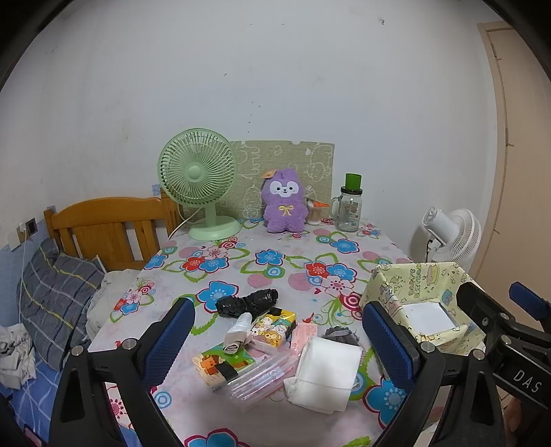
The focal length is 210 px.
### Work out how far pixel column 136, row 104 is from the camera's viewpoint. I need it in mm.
550 millimetres

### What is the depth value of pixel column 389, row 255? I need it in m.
0.53 metres

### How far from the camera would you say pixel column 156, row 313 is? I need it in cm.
33 centimetres

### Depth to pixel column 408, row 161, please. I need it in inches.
28 inches

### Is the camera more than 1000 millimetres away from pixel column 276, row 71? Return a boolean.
false

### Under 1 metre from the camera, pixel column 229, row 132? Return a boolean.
true

